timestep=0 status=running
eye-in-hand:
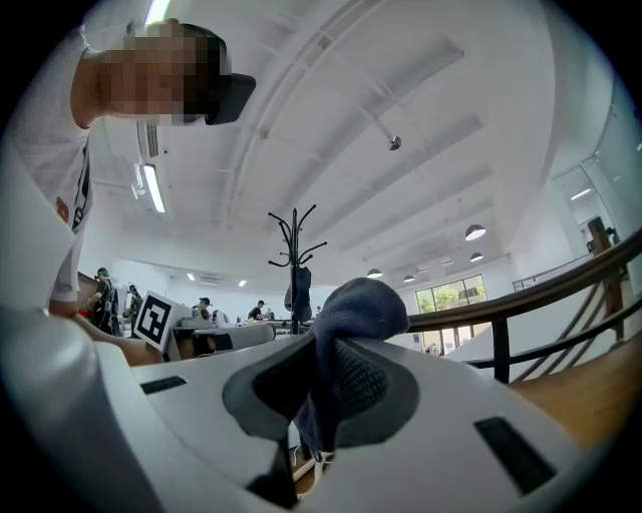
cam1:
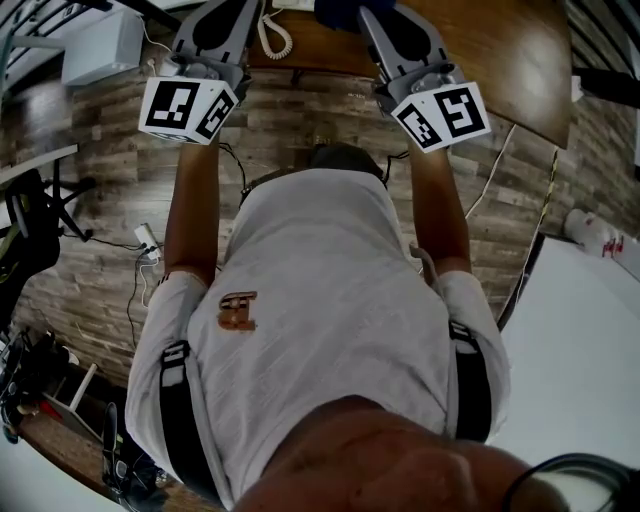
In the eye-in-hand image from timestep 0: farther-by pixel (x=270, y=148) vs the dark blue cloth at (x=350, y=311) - 7.5 feet
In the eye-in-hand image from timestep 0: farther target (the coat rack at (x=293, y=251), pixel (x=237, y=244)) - Pixel (x=237, y=244)
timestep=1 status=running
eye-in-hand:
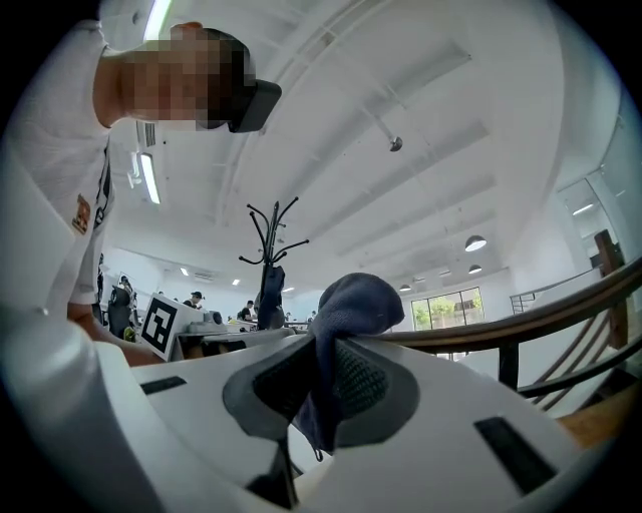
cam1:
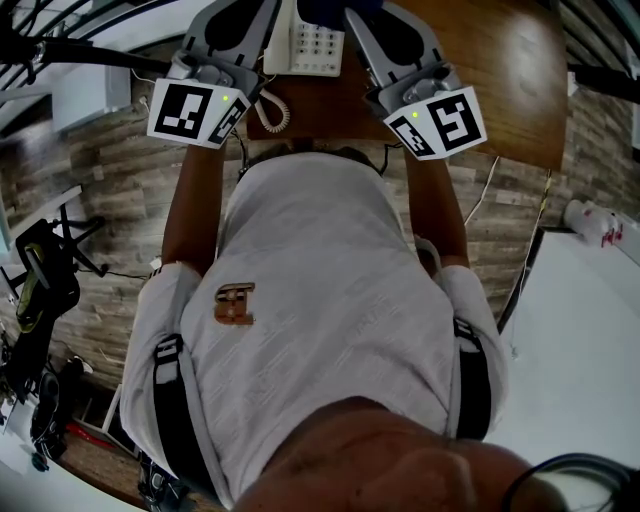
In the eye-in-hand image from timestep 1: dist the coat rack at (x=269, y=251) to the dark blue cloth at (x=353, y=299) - 2.4 feet
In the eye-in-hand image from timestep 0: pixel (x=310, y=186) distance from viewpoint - 10.6 feet
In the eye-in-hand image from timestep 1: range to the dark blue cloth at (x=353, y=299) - 0.4 feet
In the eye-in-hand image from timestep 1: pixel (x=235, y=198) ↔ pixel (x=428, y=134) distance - 14.5 feet
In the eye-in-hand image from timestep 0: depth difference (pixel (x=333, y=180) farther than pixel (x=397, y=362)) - 10.7 feet
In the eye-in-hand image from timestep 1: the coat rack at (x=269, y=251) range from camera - 2.6 feet
